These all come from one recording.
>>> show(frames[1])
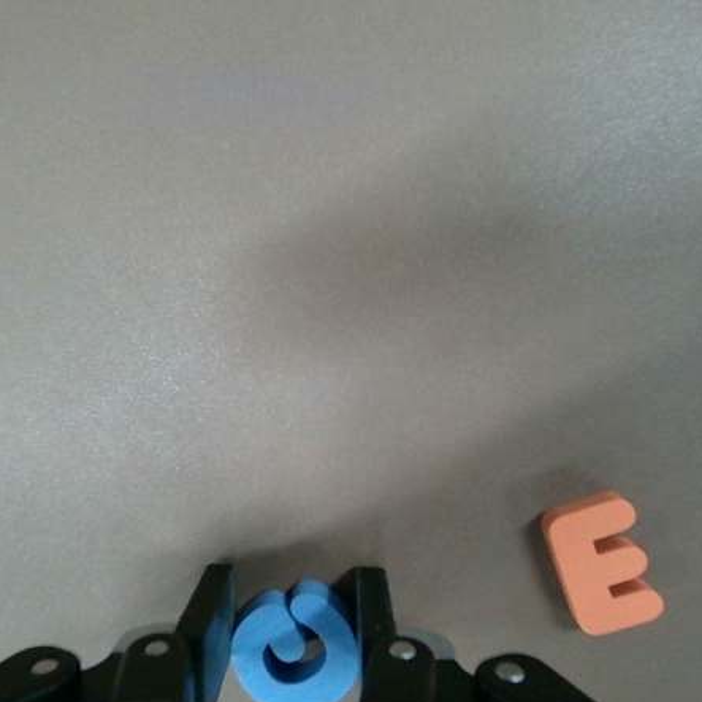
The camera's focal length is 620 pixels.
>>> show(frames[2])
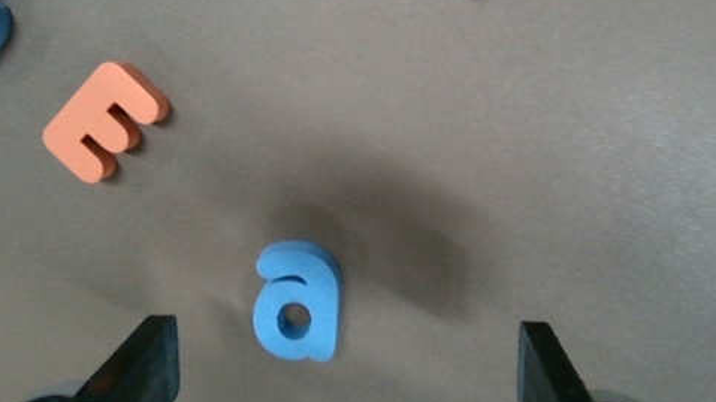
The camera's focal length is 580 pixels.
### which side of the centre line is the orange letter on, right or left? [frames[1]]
Right

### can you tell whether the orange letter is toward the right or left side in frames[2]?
Left

